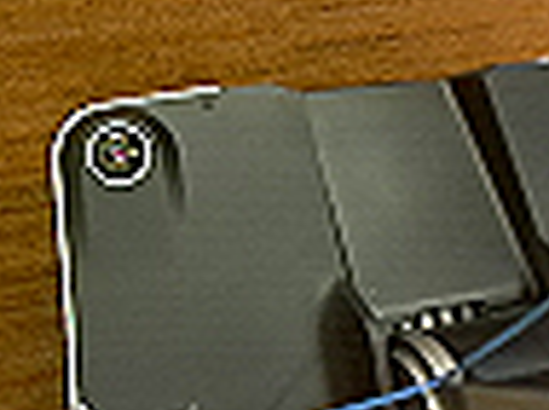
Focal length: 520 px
Query: Depth estimate for point (x=511, y=360), please.
Result: 355 mm.
Query: Please compare point (x=234, y=43) and point (x=141, y=274) and say which is nearer to the camera.
Result: Point (x=141, y=274).
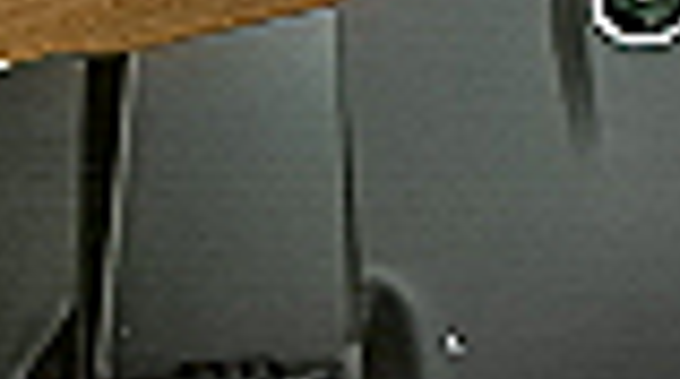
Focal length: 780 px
Query: Depth estimate for point (x=451, y=236), please.
Result: 426 mm.
Query: Please compare point (x=598, y=47) and point (x=279, y=133) and say which is nearer to the camera.
Result: Point (x=598, y=47).
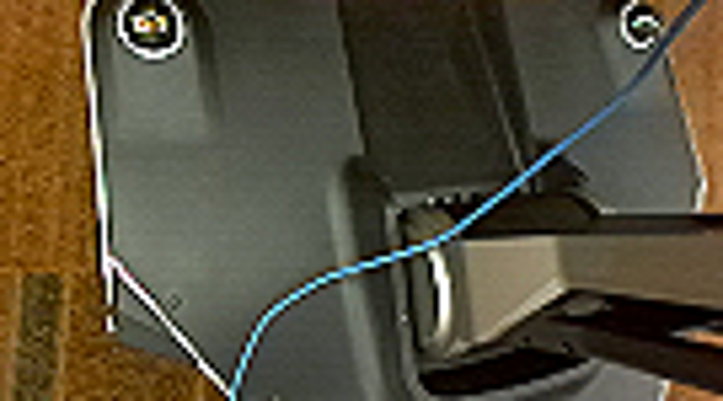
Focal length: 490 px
Query: Depth estimate for point (x=720, y=50), please.
Result: 1071 mm.
Query: Please compare point (x=18, y=77) and point (x=125, y=104) and say which is nearer to the camera.
Result: Point (x=125, y=104).
